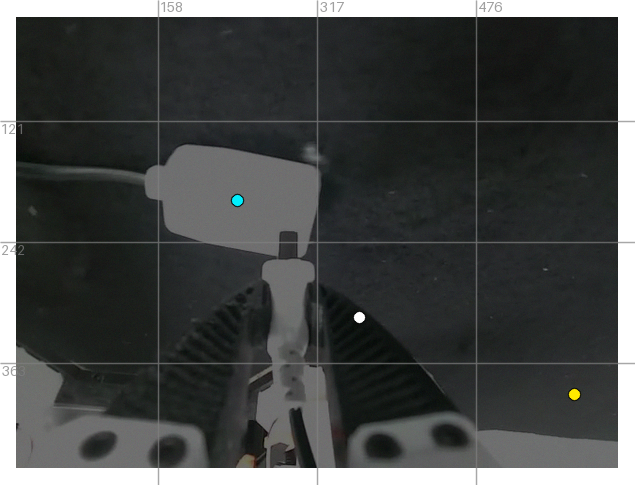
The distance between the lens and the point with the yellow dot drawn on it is 26.5 cm.
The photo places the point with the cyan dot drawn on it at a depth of 13.8 cm.
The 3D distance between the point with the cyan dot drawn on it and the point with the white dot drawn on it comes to 5.6 cm.
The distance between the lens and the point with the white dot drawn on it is 11.3 cm.
